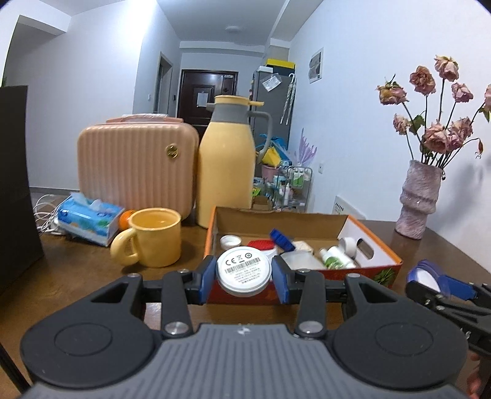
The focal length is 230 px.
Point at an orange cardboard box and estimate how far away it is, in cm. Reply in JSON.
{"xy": [380, 273], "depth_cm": 31.3}
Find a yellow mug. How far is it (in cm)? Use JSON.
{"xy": [153, 241], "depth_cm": 35.4}
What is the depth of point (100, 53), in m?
1.971
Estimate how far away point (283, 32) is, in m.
2.732
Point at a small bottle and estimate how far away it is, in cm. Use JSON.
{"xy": [336, 259], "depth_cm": 40.2}
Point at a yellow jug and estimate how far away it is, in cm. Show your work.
Location: (227, 162)
Opposite edges: (223, 207), (243, 97)
Size in the image = √((243 − 223)² + (207 − 97)²) = 112 px
Actual size ≈ 25.8 cm
Depth = focal length × actual size / size in the image = 230 × 25.8 / 112 = 53.0 cm
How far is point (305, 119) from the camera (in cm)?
236.9
